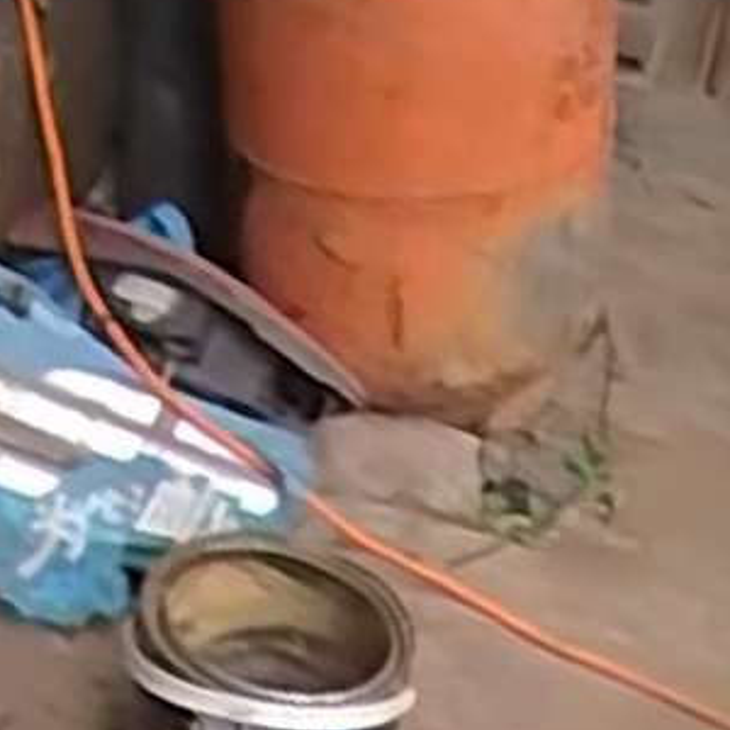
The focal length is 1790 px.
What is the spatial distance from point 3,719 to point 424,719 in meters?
0.276

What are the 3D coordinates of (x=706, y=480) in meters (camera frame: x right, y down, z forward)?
(0.285, 0.096, 1.496)

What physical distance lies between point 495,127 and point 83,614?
17.74 inches

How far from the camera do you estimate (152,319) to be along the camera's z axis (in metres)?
1.342

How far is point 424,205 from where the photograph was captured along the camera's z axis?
1.336m

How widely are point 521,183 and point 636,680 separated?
14.53 inches

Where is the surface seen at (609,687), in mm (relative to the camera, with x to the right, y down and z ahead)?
(170, 223, 1260)

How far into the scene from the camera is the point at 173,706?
1005 mm

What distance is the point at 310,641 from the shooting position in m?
1.163

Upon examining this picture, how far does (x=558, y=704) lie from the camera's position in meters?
1.235

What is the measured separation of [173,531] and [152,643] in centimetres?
25.3

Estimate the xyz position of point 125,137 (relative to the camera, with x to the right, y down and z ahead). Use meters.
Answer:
(-0.233, -0.221, 1.739)

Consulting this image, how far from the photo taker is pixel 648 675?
4.194 feet

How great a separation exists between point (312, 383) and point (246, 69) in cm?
24.9

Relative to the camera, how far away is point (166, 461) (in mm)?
1294

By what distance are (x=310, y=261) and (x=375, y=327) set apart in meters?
0.074

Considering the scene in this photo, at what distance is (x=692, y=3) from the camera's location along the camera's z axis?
1.862 meters

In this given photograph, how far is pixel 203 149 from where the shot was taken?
5.320ft

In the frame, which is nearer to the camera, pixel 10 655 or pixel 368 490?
pixel 10 655
